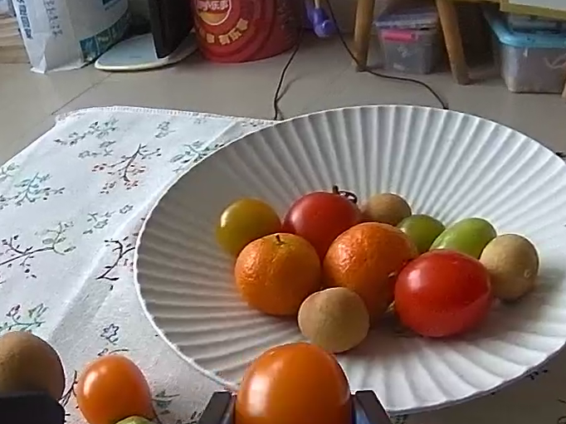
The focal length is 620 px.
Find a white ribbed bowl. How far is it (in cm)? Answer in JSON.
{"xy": [456, 165], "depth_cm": 31.3}
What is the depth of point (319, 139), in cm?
33.9
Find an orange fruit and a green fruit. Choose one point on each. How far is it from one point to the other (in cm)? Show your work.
Orange fruit: pixel (276, 270), depth ≈ 24.8 cm
Green fruit: pixel (474, 229), depth ≈ 25.6 cm
Difference in the image plane ≈ 8.6 cm
Depth difference = 25.6 - 24.8 = 0.8 cm
Distance = √(difference in the image plane² + depth difference²) = √(8.6² + 0.8²) = 8.6 cm
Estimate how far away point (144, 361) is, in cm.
27.6
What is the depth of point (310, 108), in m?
1.158
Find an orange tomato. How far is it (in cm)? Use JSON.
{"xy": [295, 402], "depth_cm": 12.9}
